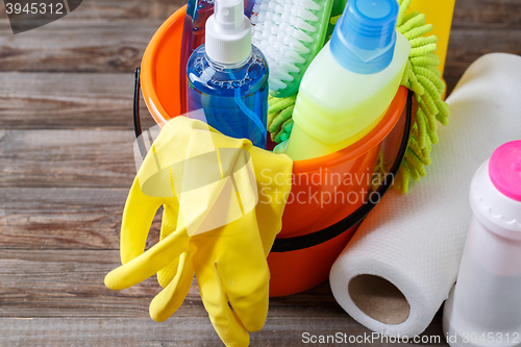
As far as I can tell, the black bucket handle is 681 millimetres from the camera.
Comparing the spot at pixel x=360, y=120 with the spot at pixel x=439, y=162, the object at greater depth is the spot at pixel x=439, y=162.
The spot at pixel x=150, y=290 has a depth from the camera of 780 millimetres.
The spot at pixel x=417, y=276 appears at a camera distance of 686 millimetres.
